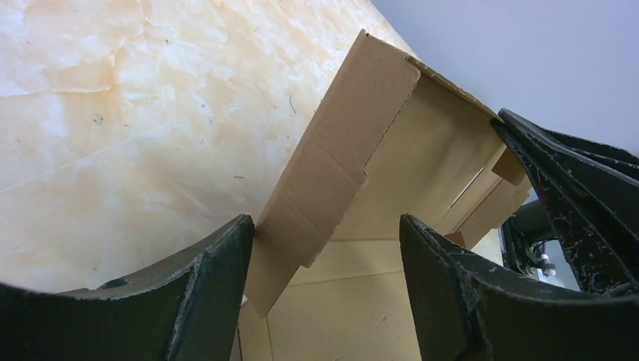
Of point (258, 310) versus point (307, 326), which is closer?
point (258, 310)

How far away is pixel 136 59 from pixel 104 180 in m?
0.089

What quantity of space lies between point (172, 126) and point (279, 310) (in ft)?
0.421

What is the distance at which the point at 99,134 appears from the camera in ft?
0.550

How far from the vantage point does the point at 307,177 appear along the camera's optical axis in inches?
5.45

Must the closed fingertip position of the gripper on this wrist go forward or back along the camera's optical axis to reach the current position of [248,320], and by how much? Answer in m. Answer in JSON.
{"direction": "forward", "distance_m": 0.026}

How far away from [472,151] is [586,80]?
604 millimetres

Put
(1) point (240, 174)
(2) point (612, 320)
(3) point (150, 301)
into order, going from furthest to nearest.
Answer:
(1) point (240, 174) → (3) point (150, 301) → (2) point (612, 320)

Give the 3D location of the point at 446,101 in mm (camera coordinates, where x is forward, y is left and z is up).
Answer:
(193, -72, 47)

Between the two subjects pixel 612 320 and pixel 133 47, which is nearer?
pixel 612 320

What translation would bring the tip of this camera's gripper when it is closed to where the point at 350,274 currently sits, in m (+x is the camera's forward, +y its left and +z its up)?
(0.094, -0.019, -0.051)

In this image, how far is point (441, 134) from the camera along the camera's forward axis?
21.5 centimetres

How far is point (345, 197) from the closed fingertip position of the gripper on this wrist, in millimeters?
23

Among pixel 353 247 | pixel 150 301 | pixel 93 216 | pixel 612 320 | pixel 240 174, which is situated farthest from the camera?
pixel 353 247

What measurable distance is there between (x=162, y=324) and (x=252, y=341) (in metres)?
0.118

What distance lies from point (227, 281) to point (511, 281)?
0.280 ft

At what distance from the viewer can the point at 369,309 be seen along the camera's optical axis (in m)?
0.239

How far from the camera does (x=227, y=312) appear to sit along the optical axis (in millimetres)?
111

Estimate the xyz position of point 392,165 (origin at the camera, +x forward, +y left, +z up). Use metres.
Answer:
(0.218, -0.045, 0.010)

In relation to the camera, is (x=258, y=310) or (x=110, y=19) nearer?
(x=258, y=310)

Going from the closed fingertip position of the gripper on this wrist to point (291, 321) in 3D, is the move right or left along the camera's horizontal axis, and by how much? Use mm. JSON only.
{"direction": "left", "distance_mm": 19}

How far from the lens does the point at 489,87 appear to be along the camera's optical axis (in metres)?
0.704

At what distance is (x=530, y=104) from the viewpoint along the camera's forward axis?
70.5 centimetres

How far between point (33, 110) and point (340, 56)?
1.046ft

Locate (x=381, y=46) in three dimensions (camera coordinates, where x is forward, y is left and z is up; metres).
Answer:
(0.119, -0.021, 0.049)

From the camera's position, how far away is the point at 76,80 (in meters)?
0.172

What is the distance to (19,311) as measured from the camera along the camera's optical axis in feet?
0.131
